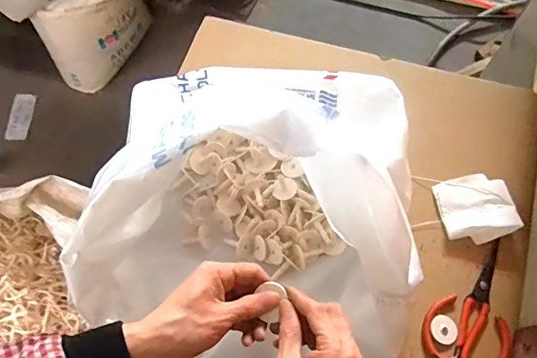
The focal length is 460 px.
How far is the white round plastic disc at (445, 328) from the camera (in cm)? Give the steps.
Edges: (443, 314), (443, 345)
Real size ≈ 4.2 cm
Size in the image = 345 - 314 = 31 px
Depth = focal length × real size / size in the image = 460 × 4.2 / 31 = 62.3 cm
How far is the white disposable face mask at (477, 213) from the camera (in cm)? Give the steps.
Edges: (440, 221), (510, 194)
Real size ≈ 10.9 cm
Size in the image = √((510 - 440)² + (221 - 194)²) = 75 px
Depth = focal length × real size / size in the image = 460 × 10.9 / 75 = 66.9 cm
